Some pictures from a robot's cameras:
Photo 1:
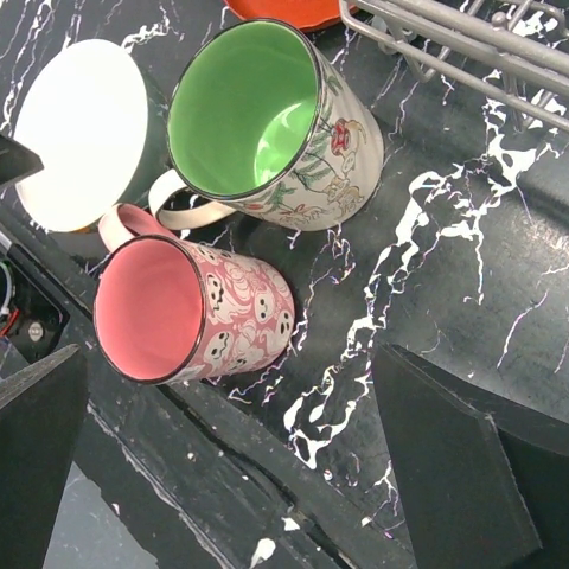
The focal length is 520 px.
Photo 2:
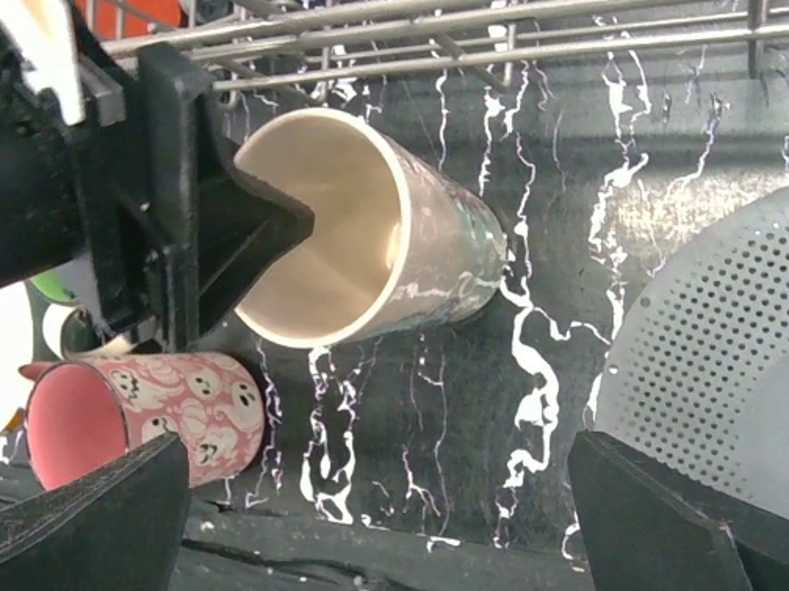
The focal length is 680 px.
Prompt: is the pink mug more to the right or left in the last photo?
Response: Left

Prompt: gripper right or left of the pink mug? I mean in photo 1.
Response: Right

